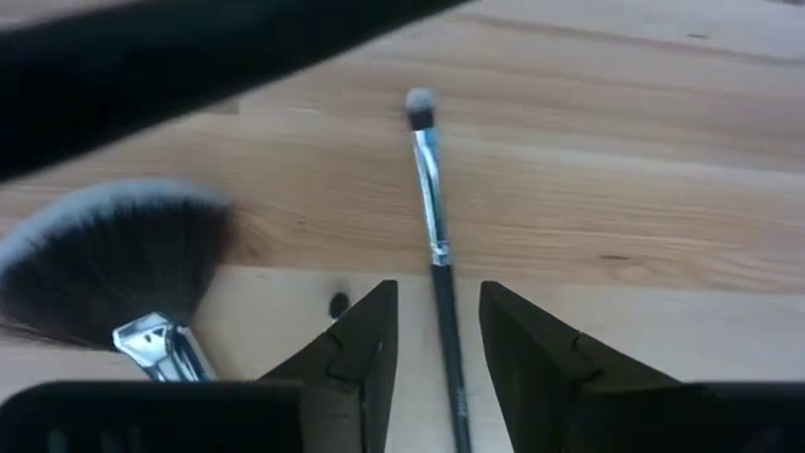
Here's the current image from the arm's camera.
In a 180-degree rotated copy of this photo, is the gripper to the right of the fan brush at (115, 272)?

no

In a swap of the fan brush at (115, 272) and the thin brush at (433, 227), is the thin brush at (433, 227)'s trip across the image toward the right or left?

left

